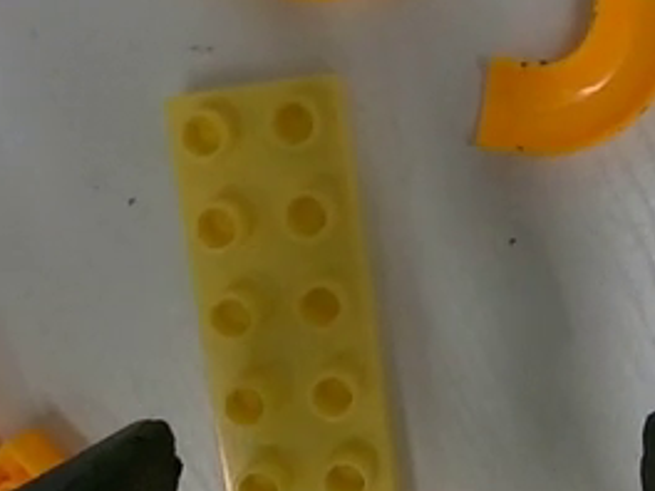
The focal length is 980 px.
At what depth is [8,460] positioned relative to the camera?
19.0cm

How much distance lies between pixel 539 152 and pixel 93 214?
8.4 cm

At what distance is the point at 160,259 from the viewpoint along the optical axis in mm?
190

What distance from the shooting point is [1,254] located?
19.6 cm

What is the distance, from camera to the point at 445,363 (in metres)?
0.182

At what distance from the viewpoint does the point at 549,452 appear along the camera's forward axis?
7.10 inches

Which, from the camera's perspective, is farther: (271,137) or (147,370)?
(147,370)

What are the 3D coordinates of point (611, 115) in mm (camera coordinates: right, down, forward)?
(50, -23, 168)

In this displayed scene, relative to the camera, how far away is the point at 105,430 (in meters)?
0.196

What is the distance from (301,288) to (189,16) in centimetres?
5.5

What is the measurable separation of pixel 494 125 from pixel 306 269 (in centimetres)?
4.2

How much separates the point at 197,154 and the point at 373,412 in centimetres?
5.5

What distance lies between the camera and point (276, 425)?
17.8cm

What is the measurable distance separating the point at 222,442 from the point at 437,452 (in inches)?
1.59

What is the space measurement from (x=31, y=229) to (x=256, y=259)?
4.8 centimetres

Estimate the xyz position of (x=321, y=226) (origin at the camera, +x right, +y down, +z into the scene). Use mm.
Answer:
(-1, -3, 174)

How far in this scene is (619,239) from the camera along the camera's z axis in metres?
0.174

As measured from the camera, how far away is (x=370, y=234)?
183mm

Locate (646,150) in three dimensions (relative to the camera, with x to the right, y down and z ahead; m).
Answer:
(0.057, -0.017, 0.172)
